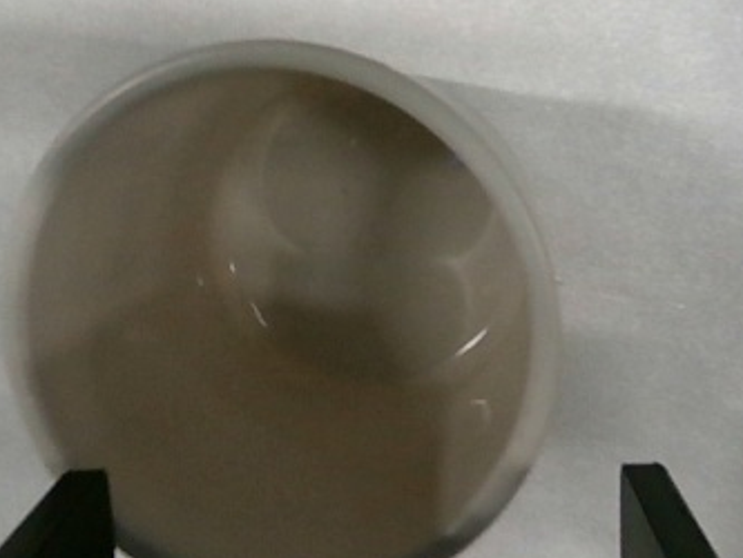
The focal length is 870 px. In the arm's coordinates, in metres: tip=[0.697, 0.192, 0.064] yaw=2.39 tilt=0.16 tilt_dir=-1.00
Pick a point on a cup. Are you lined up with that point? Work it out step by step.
Cup: at (288, 326)
Where the gripper would land: (391, 431)
Error right in the image ≈ -0.029 m
Error up in the image ≈ 0.017 m
Image right, in the arm's axes = (cos(yaw), sin(yaw)) = (cos(2.39), sin(2.39)) = (-0.731, 0.683)
Image up, in the arm's axes = (-sin(yaw), cos(yaw)) = (-0.683, -0.731)
Move = error right · image right + error up · image up = -0.029 · (-0.731, 0.683) + 0.017 · (-0.683, -0.731) = (0.010, -0.032) m
Goal = tip + move = (0.697, 0.192) + (0.010, -0.032) = (0.707, 0.160) m
Distance to move = √(0.010² + (-0.032)²) = 0.034 m
Lined up (within 0.02 m)? 0.034 ≥ 0.02, so no
